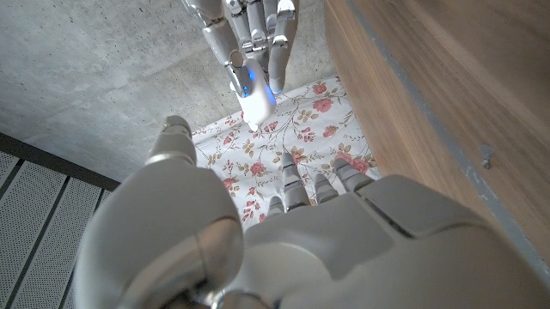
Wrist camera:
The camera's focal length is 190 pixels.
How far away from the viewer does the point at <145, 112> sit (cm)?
91.1
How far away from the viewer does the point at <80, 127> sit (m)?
0.944
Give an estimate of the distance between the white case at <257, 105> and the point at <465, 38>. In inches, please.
7.8
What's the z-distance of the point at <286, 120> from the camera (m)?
0.695
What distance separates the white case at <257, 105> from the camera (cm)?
18.8
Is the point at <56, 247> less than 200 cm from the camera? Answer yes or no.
Yes.
